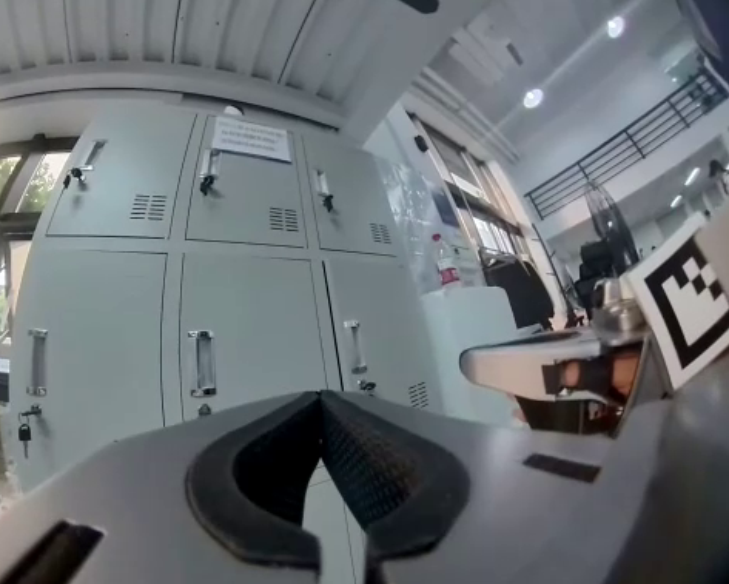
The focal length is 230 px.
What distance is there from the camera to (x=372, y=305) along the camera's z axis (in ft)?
1.817

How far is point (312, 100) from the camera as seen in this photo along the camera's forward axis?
130.1 cm

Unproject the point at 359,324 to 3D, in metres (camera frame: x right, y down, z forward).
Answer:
(-0.009, 0.071, 0.512)

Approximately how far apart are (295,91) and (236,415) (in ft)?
6.170

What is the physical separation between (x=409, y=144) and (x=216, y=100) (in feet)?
5.948

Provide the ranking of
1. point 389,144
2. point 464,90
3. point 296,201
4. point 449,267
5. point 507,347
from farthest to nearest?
point 464,90, point 389,144, point 449,267, point 296,201, point 507,347

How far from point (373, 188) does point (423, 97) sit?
4081 mm

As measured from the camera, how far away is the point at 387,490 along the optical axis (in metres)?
0.064

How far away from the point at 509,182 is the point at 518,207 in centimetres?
67.9

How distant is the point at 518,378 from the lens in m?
0.138

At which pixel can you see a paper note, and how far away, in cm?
[251,136], 50.8 cm

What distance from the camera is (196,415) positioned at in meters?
0.278

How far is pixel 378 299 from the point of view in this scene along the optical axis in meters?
0.572

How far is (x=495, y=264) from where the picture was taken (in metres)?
2.012

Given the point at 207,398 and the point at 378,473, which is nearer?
the point at 378,473

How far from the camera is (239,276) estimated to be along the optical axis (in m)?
0.391

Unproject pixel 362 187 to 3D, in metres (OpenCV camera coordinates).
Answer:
(0.002, -0.328, 0.693)
